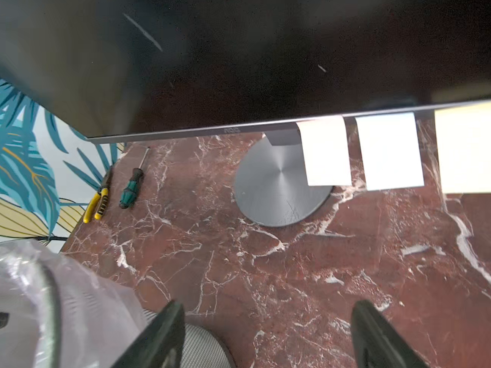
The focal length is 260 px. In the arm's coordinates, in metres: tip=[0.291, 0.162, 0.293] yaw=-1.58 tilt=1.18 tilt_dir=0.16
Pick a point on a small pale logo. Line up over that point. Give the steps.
Small pale logo: pixel (232, 130)
Spot straight below the gripper: (357, 364)
Gap right in the image ≈ -0.089 m
Gap up in the image ≈ 0.222 m
Image right, in the arm's axes = (cos(yaw), sin(yaw)) = (cos(-1.58), sin(-1.58)) = (-0.009, -1.000)
Image up, in the arm's axes = (-sin(yaw), cos(yaw)) = (1.000, -0.009)
Move = gap right * image right + gap up * image up = -0.089 * (-0.009, -1.000) + 0.222 * (1.000, -0.009) = (0.223, 0.087) m
New position = tip + move = (0.291, 0.162) + (0.223, 0.087) = (0.514, 0.249) m
Length of the move = sqrt(0.223^2 + 0.087^2) = 0.239 m
Lined up to begin with (within 0.02 m)? 0.239 >= 0.02, so no
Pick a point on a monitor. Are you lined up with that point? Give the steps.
Monitor: pixel (302, 41)
Spot straight below the gripper: (357, 364)
Gap right in the image ≈ 0.028 m (measured in the arm's xy plane; from this camera angle, the point appears left of the landing spot)
Gap up in the image ≈ 0.183 m
Image right, in the arm's axes = (cos(yaw), sin(yaw)) = (cos(-1.58), sin(-1.58)) = (-0.009, -1.000)
Image up, in the arm's axes = (-sin(yaw), cos(yaw)) = (1.000, -0.009)
Move = gap right * image right + gap up * image up = 0.028 * (-0.009, -1.000) + 0.183 * (1.000, -0.009) = (0.183, -0.030) m
New position = tip + move = (0.291, 0.162) + (0.183, -0.030) = (0.474, 0.132) m
Length of the move = sqrt(0.183^2 + (-0.030)^2) = 0.185 m
Lined up (within 0.02 m)? 0.185 >= 0.02, so no
